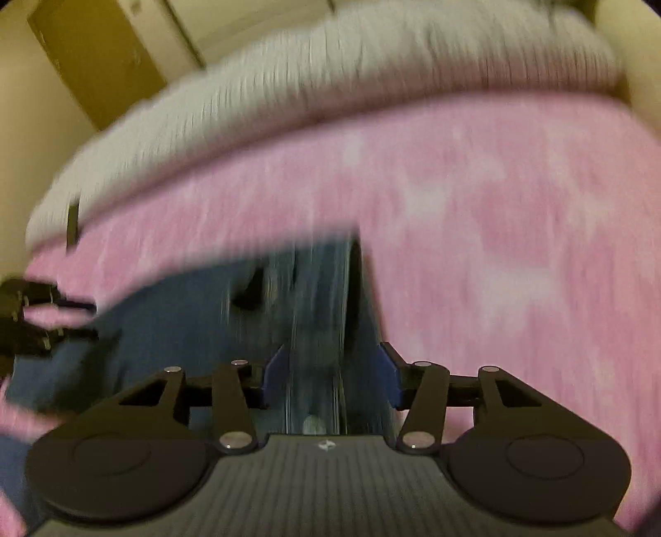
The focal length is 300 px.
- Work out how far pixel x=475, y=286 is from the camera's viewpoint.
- 0.217 metres
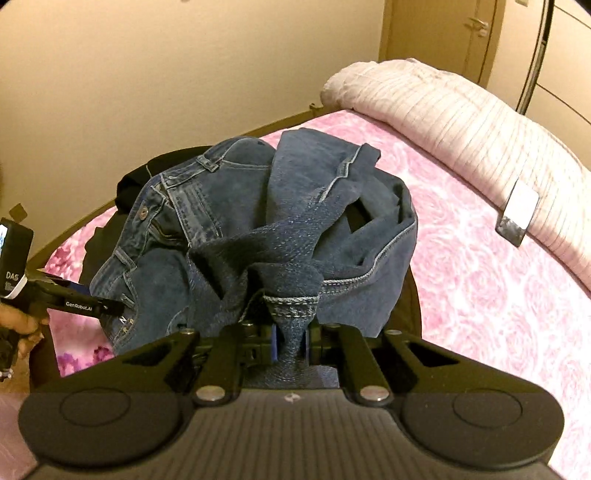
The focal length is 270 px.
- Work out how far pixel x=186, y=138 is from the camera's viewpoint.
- 1.567 metres
